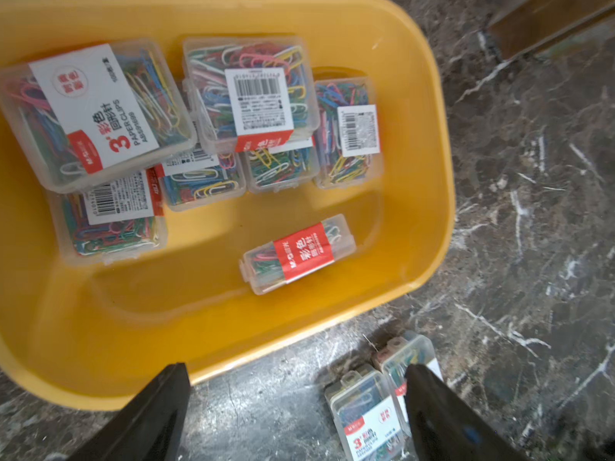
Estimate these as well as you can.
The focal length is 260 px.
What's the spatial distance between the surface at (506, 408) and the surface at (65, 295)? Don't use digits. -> four hundred thirty-three millimetres
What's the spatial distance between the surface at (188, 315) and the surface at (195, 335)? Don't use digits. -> twenty-six millimetres
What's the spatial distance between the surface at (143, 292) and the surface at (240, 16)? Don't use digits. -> one hundred sixty millimetres
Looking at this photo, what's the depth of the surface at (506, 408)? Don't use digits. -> three hundred eleven millimetres
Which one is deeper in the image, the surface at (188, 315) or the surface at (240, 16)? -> the surface at (188, 315)
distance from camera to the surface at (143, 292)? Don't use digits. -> one hundred sixty-three millimetres
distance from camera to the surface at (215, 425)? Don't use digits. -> one hundred ninety millimetres
